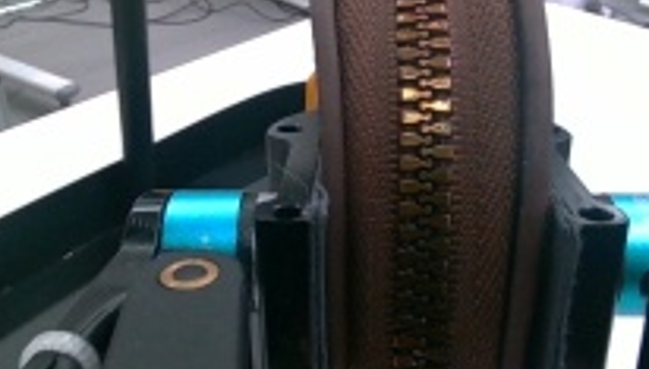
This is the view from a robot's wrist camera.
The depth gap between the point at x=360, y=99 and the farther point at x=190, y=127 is 21.3 centimeters.
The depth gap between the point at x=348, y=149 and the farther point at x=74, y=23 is 205.8 centimeters.
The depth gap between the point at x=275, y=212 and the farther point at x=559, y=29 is 42.7 centimeters.
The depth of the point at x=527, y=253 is 8.2 centimeters.
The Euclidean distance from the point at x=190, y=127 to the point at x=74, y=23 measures 203.8 centimeters.
